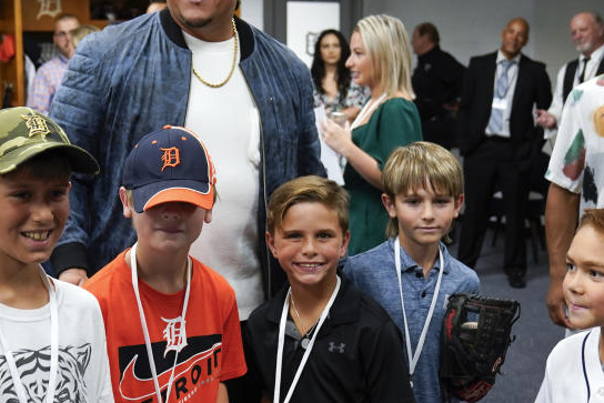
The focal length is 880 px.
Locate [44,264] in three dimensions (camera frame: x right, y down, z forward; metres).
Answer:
(-0.57, 0.14, 1.91)

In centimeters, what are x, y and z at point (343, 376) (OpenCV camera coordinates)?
(9, 37, 184)

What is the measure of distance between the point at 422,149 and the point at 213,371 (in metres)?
0.91

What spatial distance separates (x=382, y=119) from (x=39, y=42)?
15.3 feet

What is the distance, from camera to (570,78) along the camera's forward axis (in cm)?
649

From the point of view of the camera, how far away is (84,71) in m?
1.88

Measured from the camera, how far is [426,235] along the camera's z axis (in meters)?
2.20

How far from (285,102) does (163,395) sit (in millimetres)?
736

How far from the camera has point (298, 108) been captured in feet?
6.91

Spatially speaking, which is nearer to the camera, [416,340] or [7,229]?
[7,229]

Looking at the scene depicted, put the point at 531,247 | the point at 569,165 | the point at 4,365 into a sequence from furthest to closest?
the point at 531,247 > the point at 569,165 > the point at 4,365

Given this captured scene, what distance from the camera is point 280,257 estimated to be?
190 centimetres

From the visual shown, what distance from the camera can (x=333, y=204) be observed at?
1.91 meters

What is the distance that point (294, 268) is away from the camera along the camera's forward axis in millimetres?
1881

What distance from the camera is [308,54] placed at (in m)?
10.2

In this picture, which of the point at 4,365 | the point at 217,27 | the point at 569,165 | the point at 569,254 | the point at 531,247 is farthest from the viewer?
the point at 531,247

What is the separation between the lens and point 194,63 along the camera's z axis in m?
1.95

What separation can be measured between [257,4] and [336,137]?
4749 millimetres

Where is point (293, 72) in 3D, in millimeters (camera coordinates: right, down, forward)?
(-20, -307, 2094)

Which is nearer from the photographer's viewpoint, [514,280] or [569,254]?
[569,254]

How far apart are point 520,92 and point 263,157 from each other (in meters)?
4.74

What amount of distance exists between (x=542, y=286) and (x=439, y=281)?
4.28m

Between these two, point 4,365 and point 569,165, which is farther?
point 569,165
